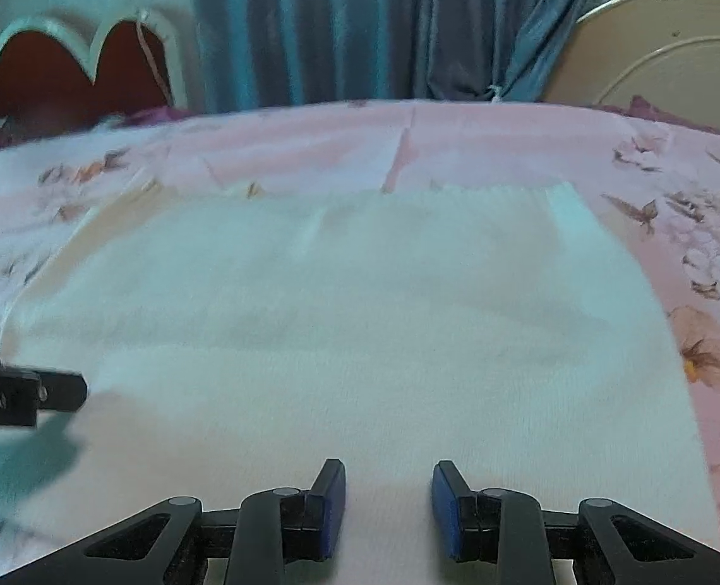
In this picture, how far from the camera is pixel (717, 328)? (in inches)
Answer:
8.6 inches
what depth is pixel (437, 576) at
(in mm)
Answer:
113 millimeters
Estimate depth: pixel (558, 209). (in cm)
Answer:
29.0 centimeters
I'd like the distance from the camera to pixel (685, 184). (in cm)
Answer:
35.5 centimeters
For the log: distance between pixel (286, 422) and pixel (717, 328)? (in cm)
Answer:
24.5 centimeters
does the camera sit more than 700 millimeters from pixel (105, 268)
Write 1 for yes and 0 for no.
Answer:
0
